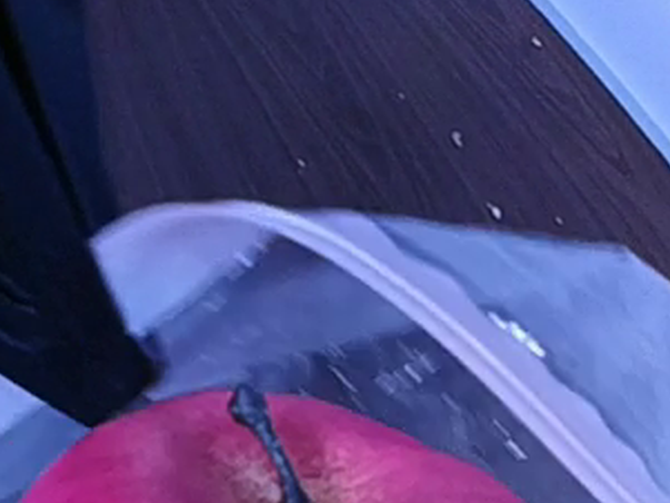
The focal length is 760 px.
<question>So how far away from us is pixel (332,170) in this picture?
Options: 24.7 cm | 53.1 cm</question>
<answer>53.1 cm</answer>
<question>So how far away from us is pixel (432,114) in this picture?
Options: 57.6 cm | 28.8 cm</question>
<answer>57.6 cm</answer>
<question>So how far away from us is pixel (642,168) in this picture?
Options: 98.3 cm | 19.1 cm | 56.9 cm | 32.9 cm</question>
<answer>56.9 cm</answer>
